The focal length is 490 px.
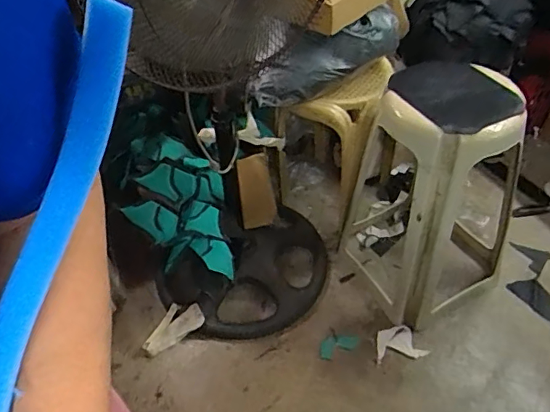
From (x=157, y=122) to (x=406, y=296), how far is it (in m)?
0.816

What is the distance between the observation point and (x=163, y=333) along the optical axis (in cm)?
123.7

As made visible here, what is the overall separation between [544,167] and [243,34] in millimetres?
1289

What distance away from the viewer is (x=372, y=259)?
1.357 m

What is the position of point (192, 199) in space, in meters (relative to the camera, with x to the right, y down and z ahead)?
(-0.198, -0.016, 1.182)

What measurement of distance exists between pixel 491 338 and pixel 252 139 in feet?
2.500

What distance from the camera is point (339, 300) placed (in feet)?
4.215

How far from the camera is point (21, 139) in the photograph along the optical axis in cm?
20.5

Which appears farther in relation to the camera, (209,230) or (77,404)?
(209,230)

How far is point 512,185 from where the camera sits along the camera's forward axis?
1.164 m

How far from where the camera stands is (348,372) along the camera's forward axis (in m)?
1.157

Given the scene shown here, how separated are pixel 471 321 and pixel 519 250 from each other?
0.948 feet

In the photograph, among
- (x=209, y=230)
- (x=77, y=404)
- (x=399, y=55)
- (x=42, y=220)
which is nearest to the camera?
(x=42, y=220)

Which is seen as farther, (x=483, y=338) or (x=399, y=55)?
(x=399, y=55)

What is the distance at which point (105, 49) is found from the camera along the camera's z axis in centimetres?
22.4

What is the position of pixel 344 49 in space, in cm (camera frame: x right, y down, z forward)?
(15.7, -35.0, 110.3)

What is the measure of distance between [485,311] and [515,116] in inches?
21.62

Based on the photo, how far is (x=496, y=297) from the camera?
48.79 inches

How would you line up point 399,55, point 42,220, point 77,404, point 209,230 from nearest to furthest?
point 42,220 < point 77,404 < point 209,230 < point 399,55

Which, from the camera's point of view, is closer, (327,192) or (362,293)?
(362,293)

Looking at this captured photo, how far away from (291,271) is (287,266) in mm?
19

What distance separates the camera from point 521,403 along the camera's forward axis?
1.103m

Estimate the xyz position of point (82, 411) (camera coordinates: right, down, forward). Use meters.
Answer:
(-0.105, 0.112, 0.268)
